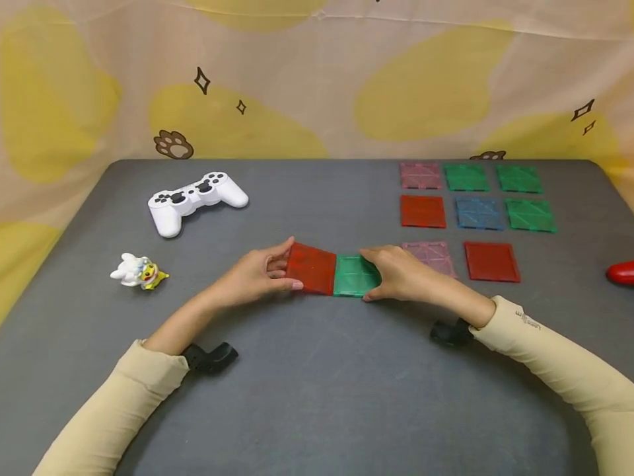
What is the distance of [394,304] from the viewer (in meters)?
0.446

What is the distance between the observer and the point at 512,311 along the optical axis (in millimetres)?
319

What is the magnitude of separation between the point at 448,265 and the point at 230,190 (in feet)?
1.310

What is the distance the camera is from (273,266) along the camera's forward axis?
45.8 centimetres

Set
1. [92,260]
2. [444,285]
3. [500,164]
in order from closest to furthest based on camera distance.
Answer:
[444,285]
[92,260]
[500,164]

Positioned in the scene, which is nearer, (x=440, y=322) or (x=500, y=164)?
(x=440, y=322)

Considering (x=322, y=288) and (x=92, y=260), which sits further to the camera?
(x=92, y=260)

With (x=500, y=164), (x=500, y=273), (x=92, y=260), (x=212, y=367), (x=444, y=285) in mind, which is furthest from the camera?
(x=500, y=164)

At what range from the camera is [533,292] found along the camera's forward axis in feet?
1.439

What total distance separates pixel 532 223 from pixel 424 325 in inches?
11.46

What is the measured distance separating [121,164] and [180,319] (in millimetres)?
472

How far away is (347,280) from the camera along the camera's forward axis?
1.550 feet

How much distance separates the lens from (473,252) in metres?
0.488

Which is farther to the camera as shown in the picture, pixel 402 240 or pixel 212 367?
pixel 402 240

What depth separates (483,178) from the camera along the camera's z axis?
0.584 m

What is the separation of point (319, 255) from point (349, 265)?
0.166 feet

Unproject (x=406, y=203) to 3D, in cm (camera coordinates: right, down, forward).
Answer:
(16.3, -6.9, 55.7)

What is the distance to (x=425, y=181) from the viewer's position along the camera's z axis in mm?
590

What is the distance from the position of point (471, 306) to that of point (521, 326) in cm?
5.3

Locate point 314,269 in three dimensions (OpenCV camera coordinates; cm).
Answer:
(-0.3, 5.2, 47.2)

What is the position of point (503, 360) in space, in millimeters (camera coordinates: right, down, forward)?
(241, 176, 382)

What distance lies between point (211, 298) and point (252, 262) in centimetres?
6.5

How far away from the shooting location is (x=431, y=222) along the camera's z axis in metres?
0.528
